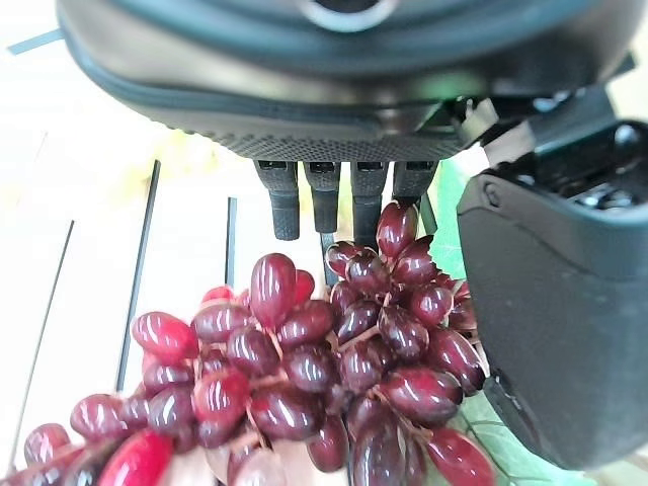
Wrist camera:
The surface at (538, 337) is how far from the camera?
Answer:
Around 6.2cm.
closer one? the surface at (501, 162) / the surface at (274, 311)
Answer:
I'd say the surface at (501, 162).
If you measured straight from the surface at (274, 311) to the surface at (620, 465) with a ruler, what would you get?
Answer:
Somewhere around 14.2cm.
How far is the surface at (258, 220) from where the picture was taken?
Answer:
Looks like 21.6cm.
